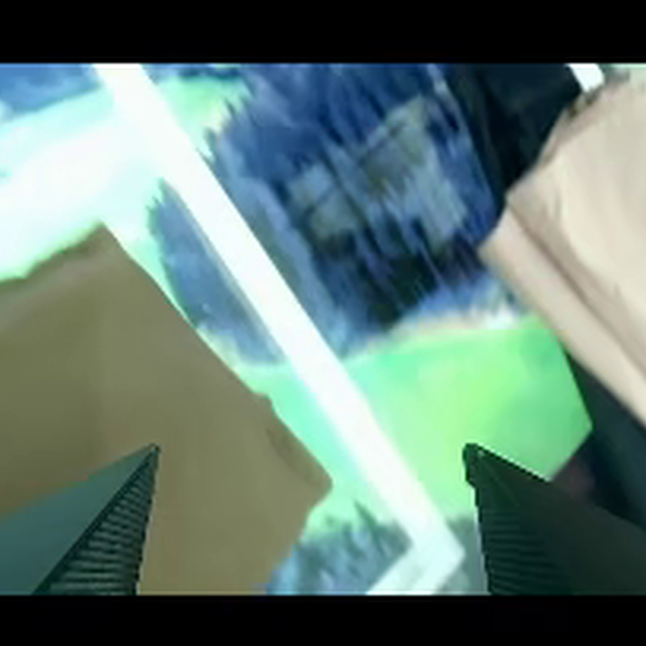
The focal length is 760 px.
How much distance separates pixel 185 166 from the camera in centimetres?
42.8

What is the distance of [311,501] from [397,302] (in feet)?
0.514

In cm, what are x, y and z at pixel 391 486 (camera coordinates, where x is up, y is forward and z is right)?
(-8.9, 41.6, 3.7)

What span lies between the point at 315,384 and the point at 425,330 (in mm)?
101

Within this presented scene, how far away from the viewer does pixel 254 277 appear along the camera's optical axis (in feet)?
1.390

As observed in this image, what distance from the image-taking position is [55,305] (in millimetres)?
336

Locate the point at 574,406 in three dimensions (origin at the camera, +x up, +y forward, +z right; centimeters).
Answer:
(-5.9, 54.1, 17.7)

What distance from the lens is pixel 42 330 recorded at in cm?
32.7

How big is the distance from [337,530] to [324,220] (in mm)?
190

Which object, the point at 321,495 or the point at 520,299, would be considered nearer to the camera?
the point at 321,495

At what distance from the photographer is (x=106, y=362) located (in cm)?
33.7

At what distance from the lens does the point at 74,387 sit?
12.76 inches

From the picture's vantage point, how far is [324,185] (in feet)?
1.585

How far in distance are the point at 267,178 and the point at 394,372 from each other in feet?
0.455

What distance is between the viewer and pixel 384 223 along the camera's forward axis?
501mm

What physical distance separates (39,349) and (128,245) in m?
0.083

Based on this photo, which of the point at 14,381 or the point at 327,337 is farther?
the point at 327,337

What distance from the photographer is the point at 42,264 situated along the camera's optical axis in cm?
35.1

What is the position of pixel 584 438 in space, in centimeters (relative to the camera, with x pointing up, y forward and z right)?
(-8.0, 53.1, 18.0)

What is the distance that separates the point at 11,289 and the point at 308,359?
0.527 ft
